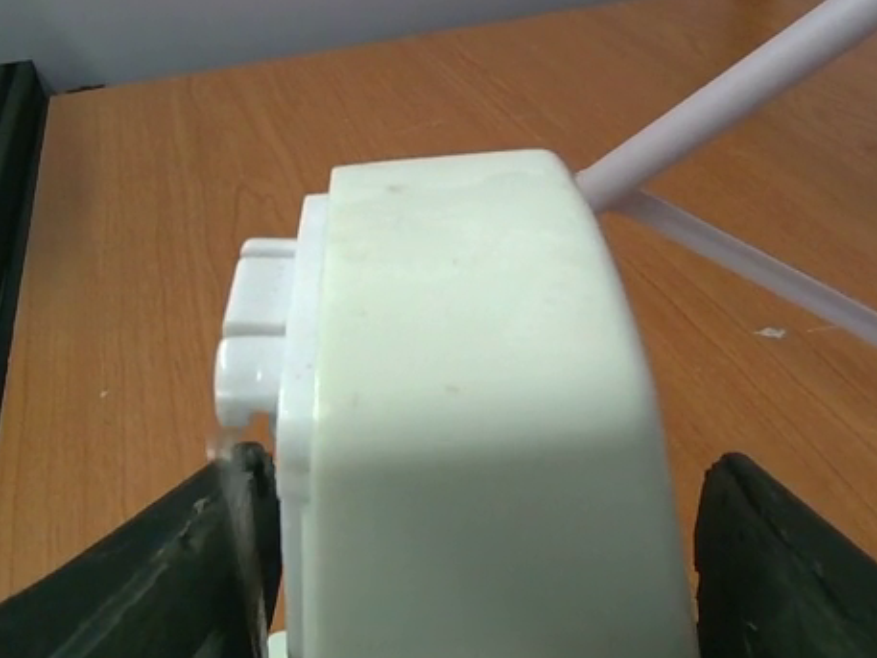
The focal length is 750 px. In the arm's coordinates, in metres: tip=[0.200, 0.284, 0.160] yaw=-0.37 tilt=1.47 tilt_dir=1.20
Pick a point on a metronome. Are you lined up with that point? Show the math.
Metronome: at (465, 417)
Where the gripper would land if it went straight down: (494, 478)
Gap right in the image ≈ -0.002 m
Gap up in the image ≈ -0.022 m (measured parallel to the ground, though from here the point appears above the landing spot)
Image right, in the arm's axes = (cos(yaw), sin(yaw)) = (cos(-0.37), sin(-0.37)) = (0.932, -0.362)
Image up, in the arm's axes = (-sin(yaw), cos(yaw)) = (0.362, 0.932)
Move = gap right × image right + gap up × image up = -0.002 × (0.932, -0.362) + (-0.022) × (0.362, 0.932) = (-0.010, -0.020) m
New position = tip + move = (0.200, 0.284) + (-0.010, -0.020) = (0.190, 0.264) m
Distance to move = √((-0.010)² + (-0.020)²) = 0.022 m
Lined up (within 0.02 m)? 0.022 ≥ 0.02, so no
